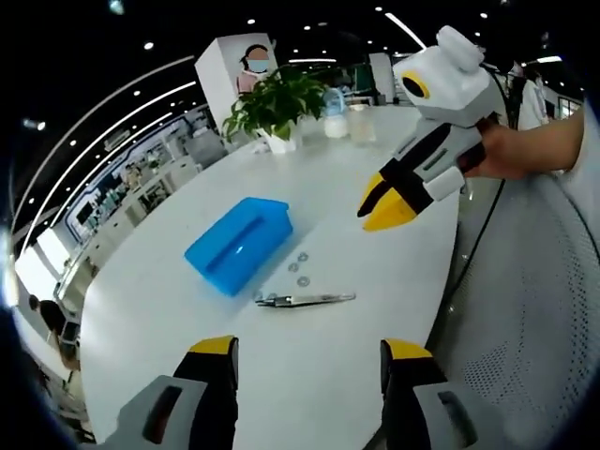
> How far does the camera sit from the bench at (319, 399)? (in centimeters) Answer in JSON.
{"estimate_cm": 15.1}
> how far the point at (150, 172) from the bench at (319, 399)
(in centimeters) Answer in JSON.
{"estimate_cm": 495.3}
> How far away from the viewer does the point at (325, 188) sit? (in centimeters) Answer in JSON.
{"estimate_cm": 42.2}
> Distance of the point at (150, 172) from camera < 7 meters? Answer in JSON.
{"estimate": true}
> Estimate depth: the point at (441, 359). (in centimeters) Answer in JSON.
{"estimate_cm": 14.6}
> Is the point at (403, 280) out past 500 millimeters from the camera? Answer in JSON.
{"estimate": false}
